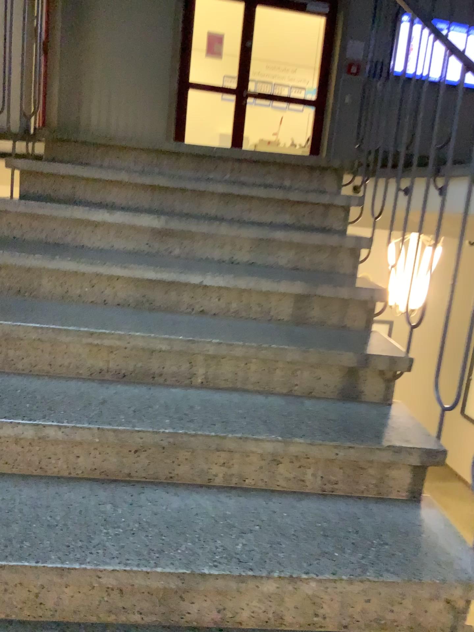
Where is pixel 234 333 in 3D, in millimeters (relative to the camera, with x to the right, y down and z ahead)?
(-5, 80, 1738)

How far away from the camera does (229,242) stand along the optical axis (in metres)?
2.21

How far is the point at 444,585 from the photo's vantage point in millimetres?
1138

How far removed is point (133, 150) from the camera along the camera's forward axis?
106 inches

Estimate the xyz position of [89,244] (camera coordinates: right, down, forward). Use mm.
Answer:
(-597, -262, 2133)

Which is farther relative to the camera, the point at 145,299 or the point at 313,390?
the point at 145,299

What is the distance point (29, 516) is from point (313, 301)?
114 cm

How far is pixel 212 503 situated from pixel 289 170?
1.73m

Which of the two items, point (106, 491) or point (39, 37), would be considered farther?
point (39, 37)

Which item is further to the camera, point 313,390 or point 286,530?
point 313,390

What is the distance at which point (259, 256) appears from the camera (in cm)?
214

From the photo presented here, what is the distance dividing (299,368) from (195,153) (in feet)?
4.89

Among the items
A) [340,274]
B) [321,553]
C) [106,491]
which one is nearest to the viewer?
[321,553]

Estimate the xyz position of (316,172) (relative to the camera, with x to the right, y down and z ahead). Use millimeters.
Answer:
(385, -656, 2533)

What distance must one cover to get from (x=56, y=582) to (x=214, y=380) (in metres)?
0.72

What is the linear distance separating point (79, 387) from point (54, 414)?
18 centimetres

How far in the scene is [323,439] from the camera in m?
1.40

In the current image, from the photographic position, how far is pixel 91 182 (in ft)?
8.01

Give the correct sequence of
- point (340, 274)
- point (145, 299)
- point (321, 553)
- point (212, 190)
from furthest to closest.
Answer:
point (212, 190) > point (340, 274) > point (145, 299) > point (321, 553)

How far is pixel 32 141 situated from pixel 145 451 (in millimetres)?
1910

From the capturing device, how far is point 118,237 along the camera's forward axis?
84.8 inches

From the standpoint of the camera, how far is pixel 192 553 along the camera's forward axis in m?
1.12

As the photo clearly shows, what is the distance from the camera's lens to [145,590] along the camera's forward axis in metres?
1.10
